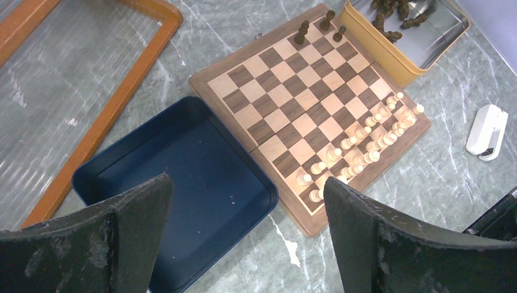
sideways offset of the dark blue tray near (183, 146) from fingertips = 4 in to the left
the dark pawn near (331, 14) lateral side vs the fingertips = right
finger-to-board near (293, 94) gap = 11 in
